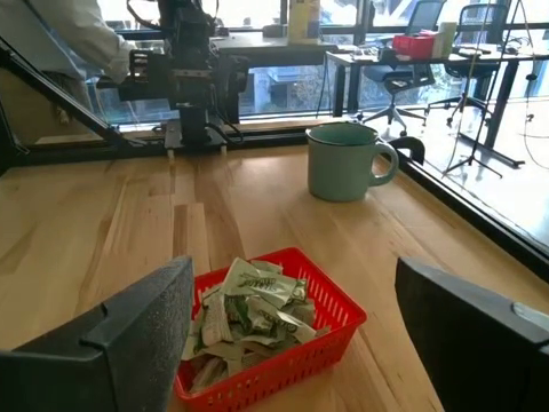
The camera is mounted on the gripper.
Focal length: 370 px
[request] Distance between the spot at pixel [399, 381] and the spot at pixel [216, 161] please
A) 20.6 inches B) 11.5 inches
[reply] A
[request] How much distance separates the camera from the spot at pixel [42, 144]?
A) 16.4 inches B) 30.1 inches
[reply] B
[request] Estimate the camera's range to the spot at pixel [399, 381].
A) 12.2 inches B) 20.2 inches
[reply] A
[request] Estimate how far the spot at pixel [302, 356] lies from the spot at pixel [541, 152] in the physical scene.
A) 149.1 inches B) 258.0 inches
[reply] A
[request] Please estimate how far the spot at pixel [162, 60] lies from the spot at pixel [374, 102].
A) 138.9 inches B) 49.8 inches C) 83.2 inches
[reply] A
